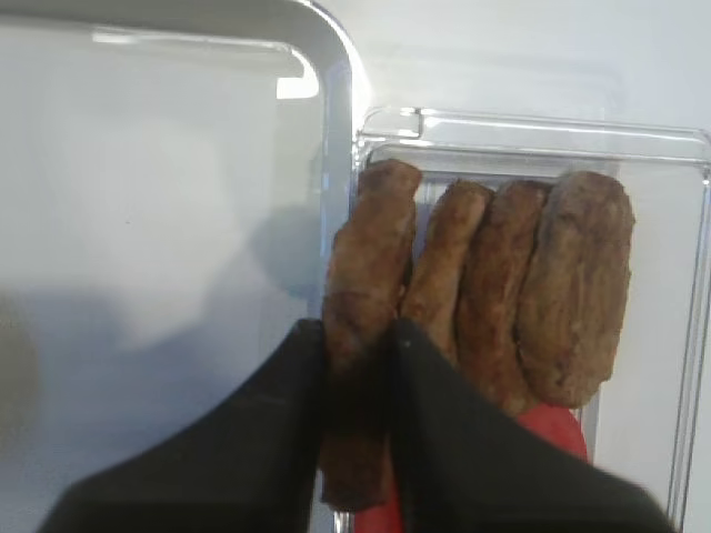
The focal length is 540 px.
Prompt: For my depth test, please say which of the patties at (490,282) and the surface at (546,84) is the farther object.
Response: the surface at (546,84)

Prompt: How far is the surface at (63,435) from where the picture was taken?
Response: 210 mm

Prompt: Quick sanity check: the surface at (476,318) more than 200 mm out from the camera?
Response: nope

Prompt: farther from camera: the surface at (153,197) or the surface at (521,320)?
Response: the surface at (153,197)

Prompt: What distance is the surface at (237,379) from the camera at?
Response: 220 mm

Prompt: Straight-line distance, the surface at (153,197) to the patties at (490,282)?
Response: 127 mm

